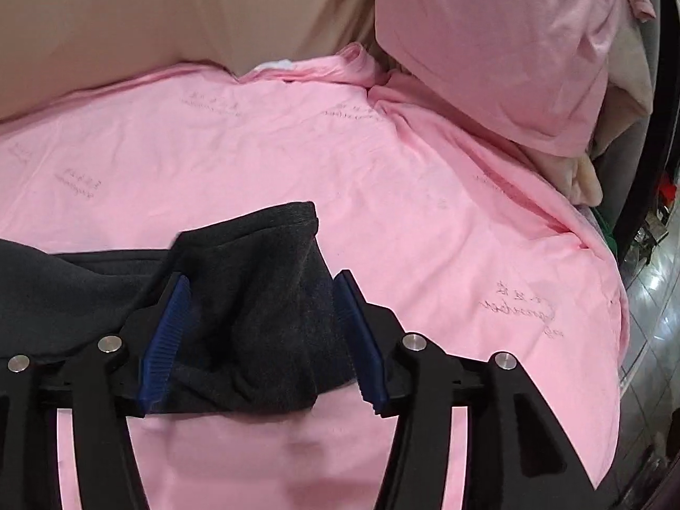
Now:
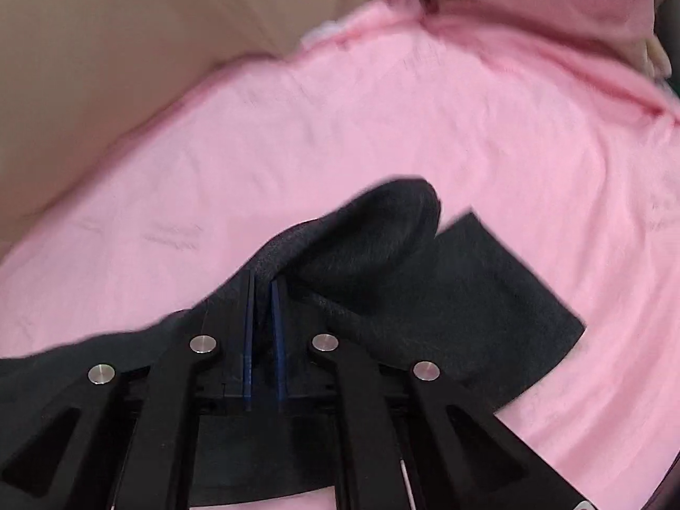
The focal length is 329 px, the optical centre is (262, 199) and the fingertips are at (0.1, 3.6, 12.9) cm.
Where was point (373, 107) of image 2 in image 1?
[280, 138]
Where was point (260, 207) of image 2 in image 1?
[150, 183]
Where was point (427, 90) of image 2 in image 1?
[331, 138]
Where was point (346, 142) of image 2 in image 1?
[243, 157]
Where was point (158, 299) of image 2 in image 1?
[44, 226]
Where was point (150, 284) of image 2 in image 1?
[43, 213]
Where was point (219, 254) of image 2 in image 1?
[104, 208]
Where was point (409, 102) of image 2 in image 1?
[310, 142]
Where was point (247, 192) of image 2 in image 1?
[148, 169]
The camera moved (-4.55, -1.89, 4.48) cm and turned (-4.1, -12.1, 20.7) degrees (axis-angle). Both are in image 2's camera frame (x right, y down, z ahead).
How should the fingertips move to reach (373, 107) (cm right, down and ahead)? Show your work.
Same point in image 1: (280, 138)
Lens distortion: too large to triangulate
Depth ≈ 30.0 cm
Right of the camera ≈ 10.8 cm
Down from the camera ≈ -8.9 cm
Offset = (right, down, depth) - fingertips = (10.8, -8.9, 30.0) - (0.1, 3.6, 12.9) = (10.7, -12.5, 17.1) cm
Between the fingers? no
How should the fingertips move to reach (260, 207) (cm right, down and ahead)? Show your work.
Same point in image 1: (150, 183)
Lens distortion: too large to triangulate
Depth ≈ 29.4 cm
Right of the camera = (x - centre x) · depth / focal length = (260 - 262) · 29.4 / 329 = -0.2 cm
Down from the camera = (y - centre y) · depth / focal length = (207 - 199) · 29.4 / 329 = 0.7 cm
Offset = (right, down, depth) - fingertips = (-0.2, 0.7, 29.4) - (0.1, 3.6, 12.9) = (-0.3, -2.9, 16.5) cm
Between the fingers? no
